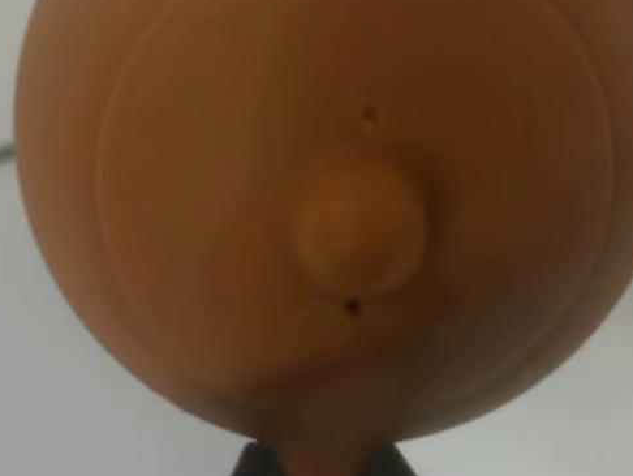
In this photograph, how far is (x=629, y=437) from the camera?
0.245m

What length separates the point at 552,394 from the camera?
10.31 inches

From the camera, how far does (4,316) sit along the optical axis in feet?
0.859

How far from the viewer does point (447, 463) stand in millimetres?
328

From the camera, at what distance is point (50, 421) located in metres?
0.284

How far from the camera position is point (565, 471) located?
275mm

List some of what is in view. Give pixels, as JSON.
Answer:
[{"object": "teapot", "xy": [336, 185]}]

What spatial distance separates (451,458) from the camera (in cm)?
32.4

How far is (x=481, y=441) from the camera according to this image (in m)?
0.303
